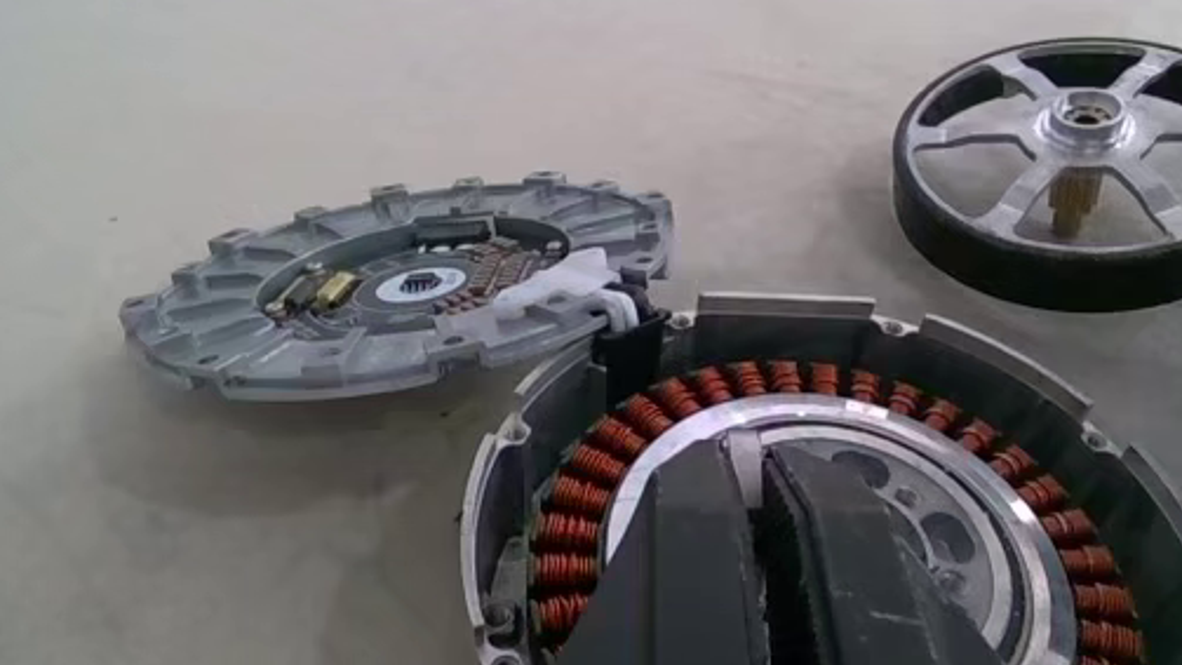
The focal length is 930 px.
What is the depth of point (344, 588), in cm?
13.8
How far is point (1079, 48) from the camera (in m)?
0.213
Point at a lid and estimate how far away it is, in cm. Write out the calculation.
Pixel: (405, 287)
Endpoints: (129, 340), (671, 232)
Span in the image = √((671 - 129)² + (340 - 232)²) = 553 px
Actual span ≈ 9.5 cm
Depth = focal length · actual span / span in the image = 930 · 9.5 / 553 = 16.0 cm
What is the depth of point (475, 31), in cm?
27.1
